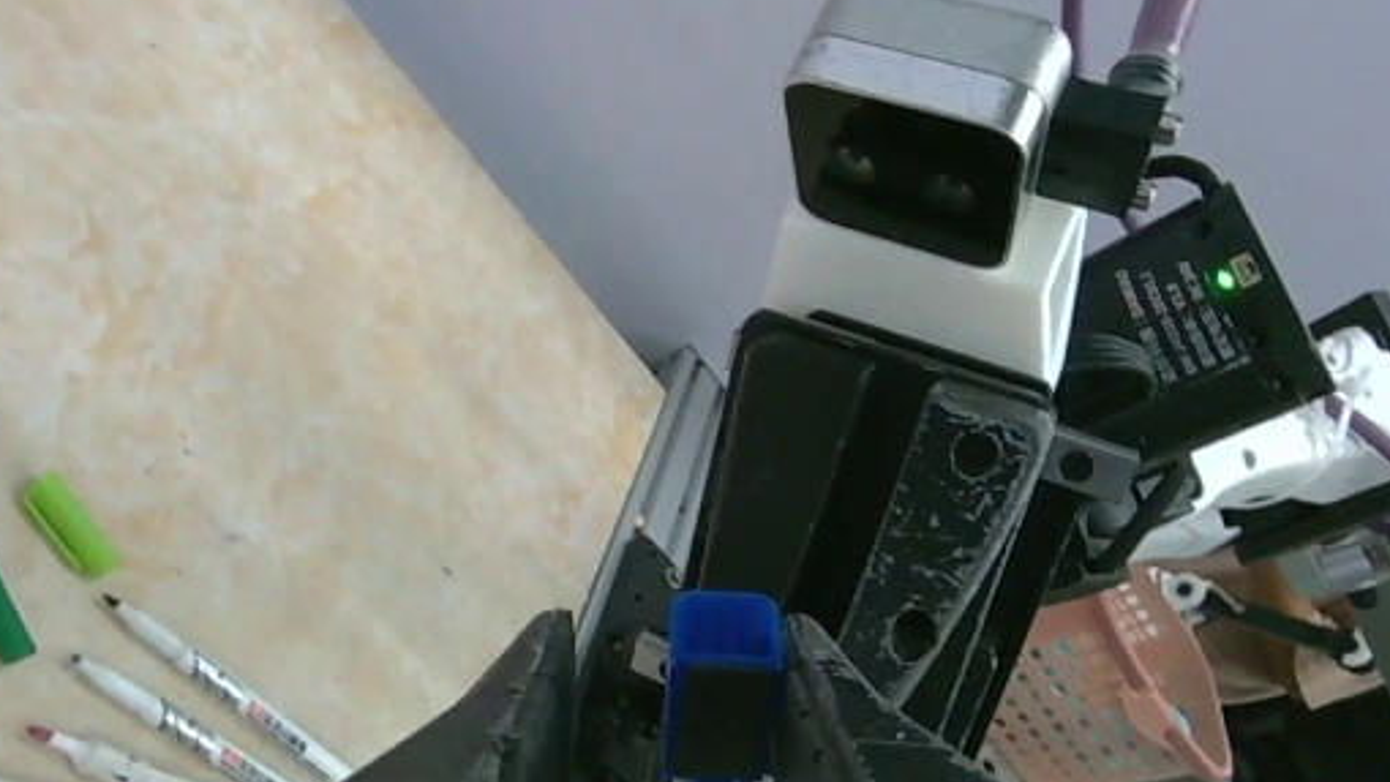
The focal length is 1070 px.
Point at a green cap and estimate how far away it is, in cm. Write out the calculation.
Pixel: (47, 499)
Opposite edges: (35, 480), (102, 573)
Apparent span = sqrt((102 - 35)^2 + (573 - 480)^2) = 115 px
Actual span ≈ 4.0 cm
Distance from the camera = focal length * actual span / apparent span = 1070 * 4.0 / 115 = 37.2 cm
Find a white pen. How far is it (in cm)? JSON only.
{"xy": [140, 622], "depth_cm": 39.2}
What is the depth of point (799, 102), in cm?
17.4
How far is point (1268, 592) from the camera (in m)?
1.323
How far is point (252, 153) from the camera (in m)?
0.540
